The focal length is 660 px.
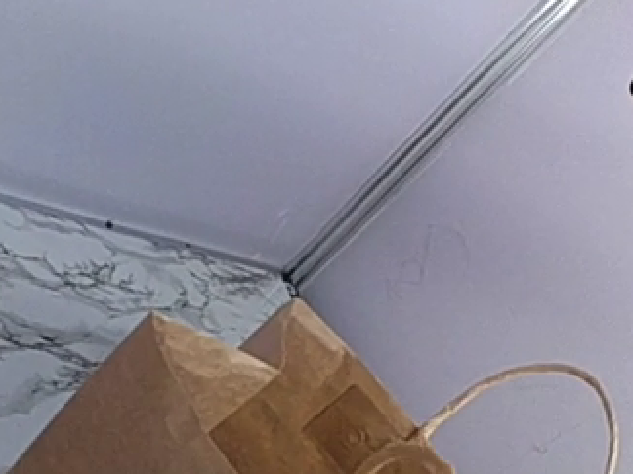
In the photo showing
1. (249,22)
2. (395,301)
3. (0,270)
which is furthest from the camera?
(395,301)

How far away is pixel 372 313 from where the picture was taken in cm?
97.9

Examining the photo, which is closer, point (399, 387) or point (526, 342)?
point (526, 342)

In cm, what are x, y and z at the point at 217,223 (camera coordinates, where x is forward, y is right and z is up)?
(92.5, -13.9, 2.0)

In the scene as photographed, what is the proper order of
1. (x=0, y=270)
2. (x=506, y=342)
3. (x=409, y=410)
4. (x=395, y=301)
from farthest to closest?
(x=395, y=301) → (x=409, y=410) → (x=506, y=342) → (x=0, y=270)

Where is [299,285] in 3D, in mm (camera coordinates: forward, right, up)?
(1070, -27, -79)

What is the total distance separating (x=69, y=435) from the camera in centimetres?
24.0

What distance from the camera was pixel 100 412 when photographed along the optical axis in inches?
9.06

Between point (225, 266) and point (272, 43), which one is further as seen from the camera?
point (225, 266)

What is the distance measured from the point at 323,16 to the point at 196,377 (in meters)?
0.603

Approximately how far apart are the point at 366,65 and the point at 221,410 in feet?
2.128

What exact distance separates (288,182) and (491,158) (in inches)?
11.40

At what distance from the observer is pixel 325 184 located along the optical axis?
0.965 metres

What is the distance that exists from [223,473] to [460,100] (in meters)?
0.823

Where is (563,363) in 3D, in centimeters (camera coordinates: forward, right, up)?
(77.1, 30.8, -15.3)

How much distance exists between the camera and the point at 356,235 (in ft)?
3.389

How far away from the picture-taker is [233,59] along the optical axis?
0.741 meters

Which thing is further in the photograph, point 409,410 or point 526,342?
point 409,410

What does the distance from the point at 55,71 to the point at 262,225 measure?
41.0 cm

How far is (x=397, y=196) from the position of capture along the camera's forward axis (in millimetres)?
998

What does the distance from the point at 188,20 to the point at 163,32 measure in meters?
0.030

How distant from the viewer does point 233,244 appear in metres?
0.964

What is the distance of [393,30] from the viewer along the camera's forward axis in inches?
31.89
